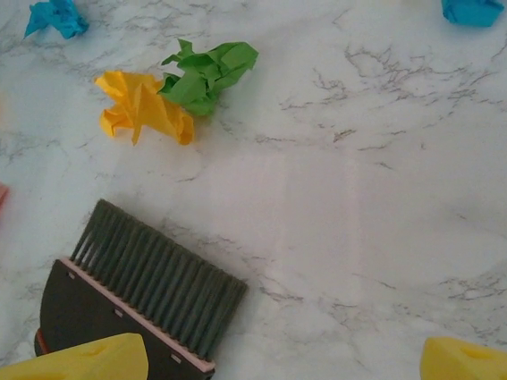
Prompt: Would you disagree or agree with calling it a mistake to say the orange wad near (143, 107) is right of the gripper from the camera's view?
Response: Agree

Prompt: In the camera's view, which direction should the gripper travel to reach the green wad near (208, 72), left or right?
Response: Left

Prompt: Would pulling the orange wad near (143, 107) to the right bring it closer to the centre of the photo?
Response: Yes

